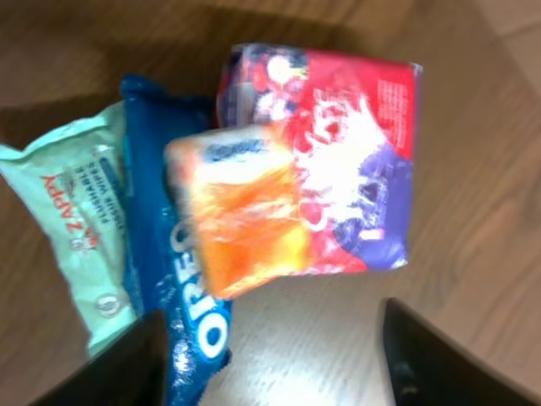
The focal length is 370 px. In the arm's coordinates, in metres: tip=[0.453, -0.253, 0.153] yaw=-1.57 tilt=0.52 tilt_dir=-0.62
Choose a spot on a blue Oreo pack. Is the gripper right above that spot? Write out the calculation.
Blue Oreo pack: pixel (162, 276)
Spot straight below the gripper: (209, 272)
Offset right in the picture ≈ -0.021 m
Offset up in the picture ≈ -0.006 m
Picture right, in the arm's axes = (cos(yaw), sin(yaw)) = (cos(-1.57), sin(-1.57)) = (0.001, -1.000)
Picture up, in the arm's axes = (-sin(yaw), cos(yaw)) = (1.000, 0.001)
Move = offset right × picture right + offset up × picture up = -0.021 × (0.001, -1.000) + (-0.006) × (1.000, 0.001) = (-0.006, 0.021) m
Goal = tip + move = (0.453, -0.253) + (-0.006, 0.021) = (0.447, -0.232) m
Distance to move = √((-0.006)² + 0.021²) = 0.022 m
Lined up (within 0.02 m)? 0.022 ≥ 0.02, so no
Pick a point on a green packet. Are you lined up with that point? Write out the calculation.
Green packet: pixel (64, 178)
Spot straight below the gripper: (209, 272)
Offset right in the picture ≈ -0.070 m
Offset up in the picture ≈ 0.044 m
Picture right, in the arm's axes = (cos(yaw), sin(yaw)) = (cos(-1.57), sin(-1.57)) = (0.001, -1.000)
Picture up, in the arm's axes = (-sin(yaw), cos(yaw)) = (1.000, 0.001)
Move = offset right × picture right + offset up × picture up = -0.070 × (0.001, -1.000) + 0.044 × (1.000, 0.001) = (0.044, 0.070) m
Goal = tip + move = (0.453, -0.253) + (0.044, 0.070) = (0.497, -0.183) m
Distance to move = √(0.044² + 0.070²) = 0.083 m
Lined up (within 0.02 m)? 0.083 ≥ 0.02, so no
